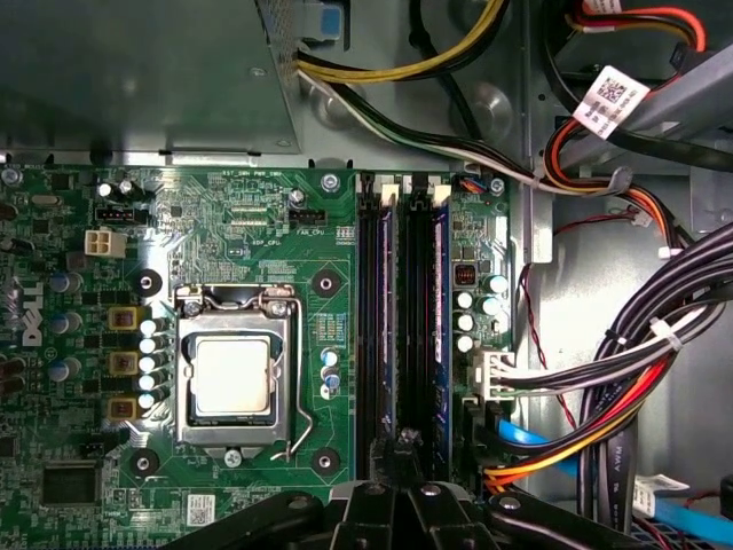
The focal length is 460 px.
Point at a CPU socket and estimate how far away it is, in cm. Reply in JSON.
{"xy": [237, 354], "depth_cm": 18.6}
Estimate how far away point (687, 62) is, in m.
0.128
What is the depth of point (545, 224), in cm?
20.6
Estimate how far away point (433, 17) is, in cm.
21.2
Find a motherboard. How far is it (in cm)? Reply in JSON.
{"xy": [207, 358], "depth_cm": 18.5}
